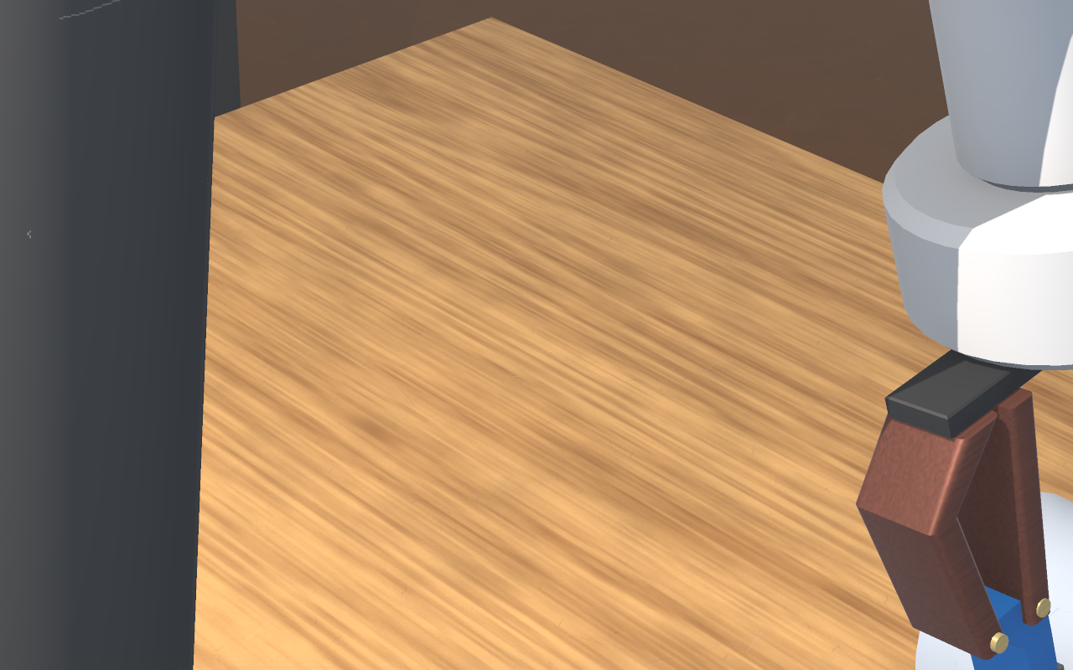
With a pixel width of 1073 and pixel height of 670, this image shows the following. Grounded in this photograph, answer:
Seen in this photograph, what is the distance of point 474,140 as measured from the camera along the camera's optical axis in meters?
1.23

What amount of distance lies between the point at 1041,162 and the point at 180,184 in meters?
0.18

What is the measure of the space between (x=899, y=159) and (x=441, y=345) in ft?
1.97

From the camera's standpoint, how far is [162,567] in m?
0.37

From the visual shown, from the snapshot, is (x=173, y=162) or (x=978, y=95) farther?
(x=978, y=95)

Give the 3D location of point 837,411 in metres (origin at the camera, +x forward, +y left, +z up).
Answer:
(0.988, -0.155, -0.039)

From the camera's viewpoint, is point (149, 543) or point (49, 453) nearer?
point (49, 453)

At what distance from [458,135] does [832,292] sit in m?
0.28

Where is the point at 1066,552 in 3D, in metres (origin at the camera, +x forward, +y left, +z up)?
(0.497, -0.137, -0.056)

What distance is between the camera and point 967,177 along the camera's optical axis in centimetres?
42.7

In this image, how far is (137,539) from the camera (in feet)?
1.17

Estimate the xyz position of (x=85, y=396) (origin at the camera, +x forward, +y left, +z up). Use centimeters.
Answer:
(33.2, 7.8, -1.1)

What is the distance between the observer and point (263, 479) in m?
0.92

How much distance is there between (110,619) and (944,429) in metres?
0.18

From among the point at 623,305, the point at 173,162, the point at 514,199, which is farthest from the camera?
the point at 514,199

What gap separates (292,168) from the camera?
3.906 ft

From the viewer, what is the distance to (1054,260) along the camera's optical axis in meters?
0.40

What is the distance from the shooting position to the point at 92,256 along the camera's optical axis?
0.32 meters

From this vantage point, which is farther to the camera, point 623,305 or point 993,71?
point 623,305

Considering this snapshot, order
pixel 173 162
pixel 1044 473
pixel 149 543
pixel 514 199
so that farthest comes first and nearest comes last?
pixel 514 199
pixel 1044 473
pixel 149 543
pixel 173 162

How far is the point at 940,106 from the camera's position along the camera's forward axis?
10.774 feet

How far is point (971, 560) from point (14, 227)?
221 millimetres
